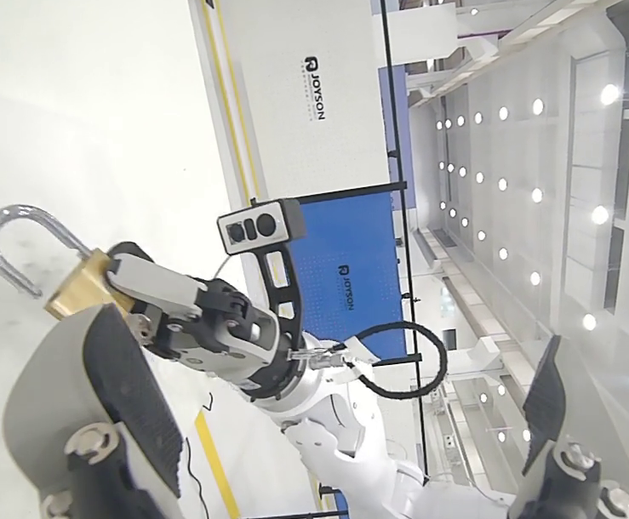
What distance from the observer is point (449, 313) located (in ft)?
21.537

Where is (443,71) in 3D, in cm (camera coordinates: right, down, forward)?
(207.2, -300.6, 677.0)

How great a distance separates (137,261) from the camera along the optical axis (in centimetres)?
24.2

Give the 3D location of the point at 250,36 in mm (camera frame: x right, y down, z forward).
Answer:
(-395, -1392, 2784)

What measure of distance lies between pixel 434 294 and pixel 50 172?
6.750m

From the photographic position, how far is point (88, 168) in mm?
356

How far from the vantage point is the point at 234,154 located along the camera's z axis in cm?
303.1

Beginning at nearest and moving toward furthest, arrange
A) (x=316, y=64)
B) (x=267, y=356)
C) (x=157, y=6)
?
1. (x=267, y=356)
2. (x=157, y=6)
3. (x=316, y=64)

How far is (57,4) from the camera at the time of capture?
13.49 inches

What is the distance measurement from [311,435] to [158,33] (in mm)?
486

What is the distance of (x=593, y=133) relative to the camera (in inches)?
193.47

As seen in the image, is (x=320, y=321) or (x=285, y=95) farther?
(x=320, y=321)

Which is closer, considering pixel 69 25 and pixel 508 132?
pixel 69 25

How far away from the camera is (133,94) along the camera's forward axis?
44.6 centimetres

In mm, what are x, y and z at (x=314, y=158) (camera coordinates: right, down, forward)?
(5, -693, 2970)

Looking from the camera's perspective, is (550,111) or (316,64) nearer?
(316,64)

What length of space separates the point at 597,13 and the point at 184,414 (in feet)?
19.920

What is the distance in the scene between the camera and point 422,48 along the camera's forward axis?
5.418 metres

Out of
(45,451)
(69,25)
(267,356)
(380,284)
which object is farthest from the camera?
(380,284)

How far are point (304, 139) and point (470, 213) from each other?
17.144 feet

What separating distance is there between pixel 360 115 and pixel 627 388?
4602 millimetres

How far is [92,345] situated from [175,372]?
0.392 meters

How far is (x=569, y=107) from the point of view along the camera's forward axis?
17.124 ft
